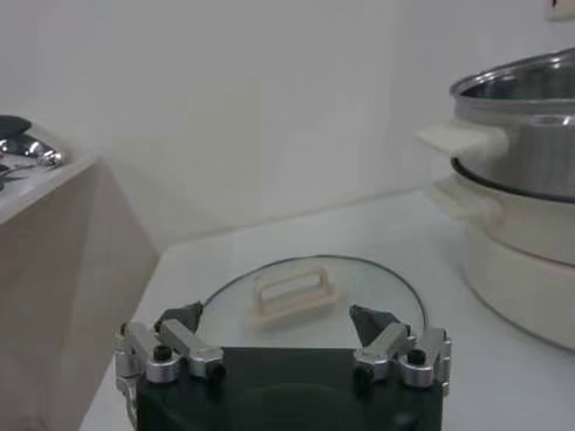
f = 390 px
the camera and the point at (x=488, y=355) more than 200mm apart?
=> Yes.
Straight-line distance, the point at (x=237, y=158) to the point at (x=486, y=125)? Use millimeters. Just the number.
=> 437
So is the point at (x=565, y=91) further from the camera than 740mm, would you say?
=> No.
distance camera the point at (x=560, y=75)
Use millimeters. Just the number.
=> 449
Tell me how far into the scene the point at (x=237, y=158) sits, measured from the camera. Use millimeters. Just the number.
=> 680
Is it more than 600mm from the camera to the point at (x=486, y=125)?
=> No.
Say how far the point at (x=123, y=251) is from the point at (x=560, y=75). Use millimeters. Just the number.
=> 729
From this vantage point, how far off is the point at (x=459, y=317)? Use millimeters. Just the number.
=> 414
